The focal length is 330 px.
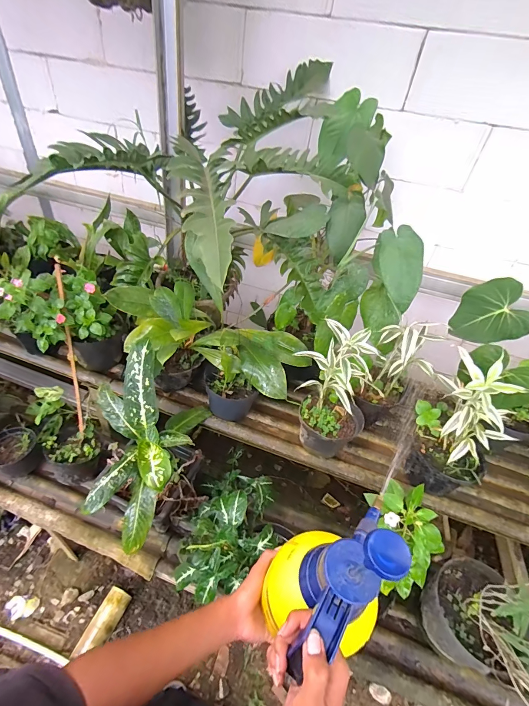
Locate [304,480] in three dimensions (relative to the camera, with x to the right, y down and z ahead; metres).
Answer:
(0.220, 0.722, 1.811)

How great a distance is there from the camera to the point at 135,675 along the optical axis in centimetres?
34.0

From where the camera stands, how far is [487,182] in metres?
1.26

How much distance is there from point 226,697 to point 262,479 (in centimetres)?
81.5

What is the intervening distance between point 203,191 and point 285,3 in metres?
0.92

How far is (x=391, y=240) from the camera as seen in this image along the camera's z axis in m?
0.76

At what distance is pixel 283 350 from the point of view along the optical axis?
38.37 inches

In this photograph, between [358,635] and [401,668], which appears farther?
[401,668]

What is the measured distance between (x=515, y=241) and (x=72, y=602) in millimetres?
2193

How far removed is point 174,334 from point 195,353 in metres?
0.21

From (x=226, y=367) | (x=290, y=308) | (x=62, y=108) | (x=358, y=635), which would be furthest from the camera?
(x=62, y=108)

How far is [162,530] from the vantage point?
3.134 feet

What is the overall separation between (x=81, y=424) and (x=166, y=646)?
0.85m

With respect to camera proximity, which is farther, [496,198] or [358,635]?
[496,198]

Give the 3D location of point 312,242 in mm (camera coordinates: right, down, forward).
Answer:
(152, -350, 1080)

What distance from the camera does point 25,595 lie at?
3.772ft

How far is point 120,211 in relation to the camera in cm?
130.4

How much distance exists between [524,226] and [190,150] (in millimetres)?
1232

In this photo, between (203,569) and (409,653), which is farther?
(409,653)

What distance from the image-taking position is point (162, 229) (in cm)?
127.5

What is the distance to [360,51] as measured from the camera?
1.20m

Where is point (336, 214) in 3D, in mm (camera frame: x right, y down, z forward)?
(197, -379, 938)

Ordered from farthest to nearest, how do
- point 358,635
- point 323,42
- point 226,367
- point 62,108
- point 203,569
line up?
1. point 62,108
2. point 323,42
3. point 226,367
4. point 203,569
5. point 358,635
